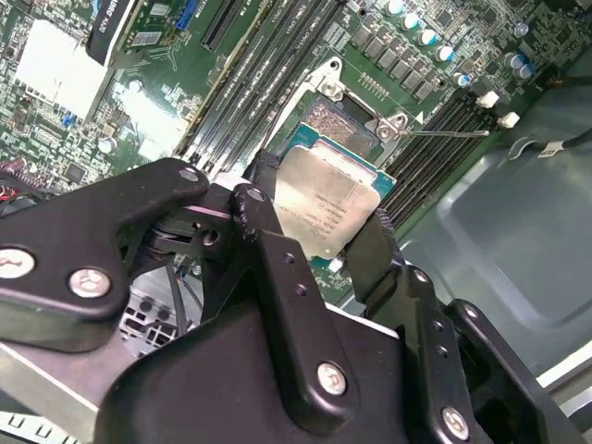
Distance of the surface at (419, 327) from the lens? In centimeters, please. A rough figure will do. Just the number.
9
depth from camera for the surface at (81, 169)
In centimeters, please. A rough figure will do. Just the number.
25
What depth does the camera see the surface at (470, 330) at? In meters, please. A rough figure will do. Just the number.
0.11
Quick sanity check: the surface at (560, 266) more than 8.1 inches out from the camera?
no
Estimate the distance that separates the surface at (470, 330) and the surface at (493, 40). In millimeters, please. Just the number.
194
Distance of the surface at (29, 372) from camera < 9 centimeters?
yes
